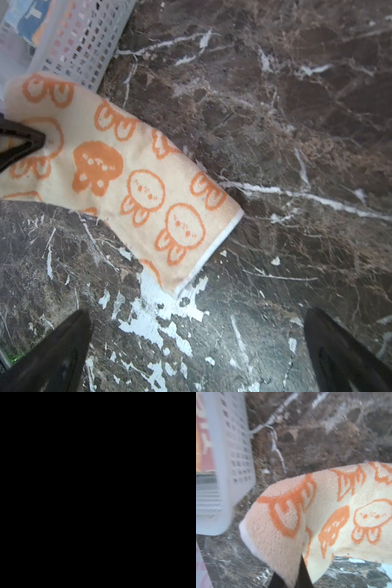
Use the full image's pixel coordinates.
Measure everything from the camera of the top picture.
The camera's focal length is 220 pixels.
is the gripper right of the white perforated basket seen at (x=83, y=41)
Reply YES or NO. YES
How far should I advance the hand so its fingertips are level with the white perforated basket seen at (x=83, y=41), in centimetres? 27.1
